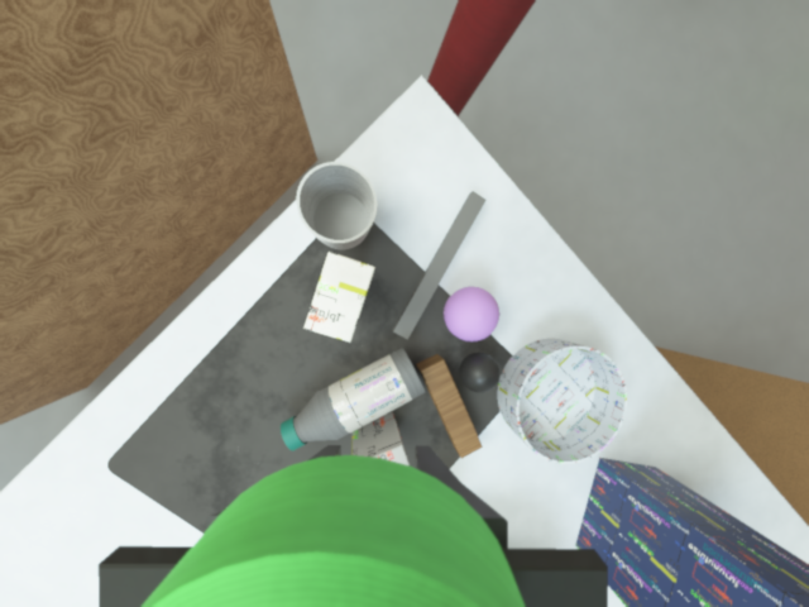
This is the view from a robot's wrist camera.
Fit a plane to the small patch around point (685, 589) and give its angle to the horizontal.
90°

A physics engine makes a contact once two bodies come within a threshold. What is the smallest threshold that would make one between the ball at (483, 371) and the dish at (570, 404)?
15 millimeters

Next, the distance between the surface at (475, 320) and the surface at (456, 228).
103 millimeters

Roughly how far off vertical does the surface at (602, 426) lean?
1°

